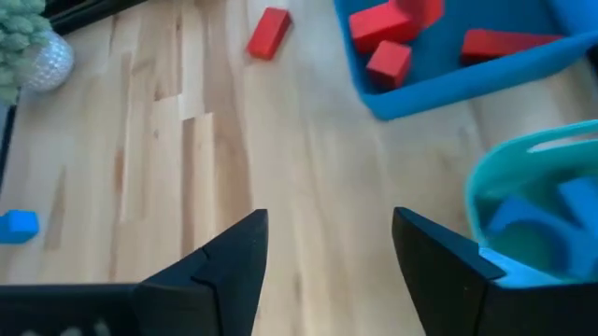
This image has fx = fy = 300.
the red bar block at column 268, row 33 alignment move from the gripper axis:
Left 5.3 cm; up 8.1 cm.
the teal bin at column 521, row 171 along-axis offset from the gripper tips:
11.6 cm.
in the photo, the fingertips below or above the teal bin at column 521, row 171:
Below.
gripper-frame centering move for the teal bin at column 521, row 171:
Right 15.3 cm; down 2.5 cm.
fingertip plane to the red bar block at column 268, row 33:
28.8 cm.
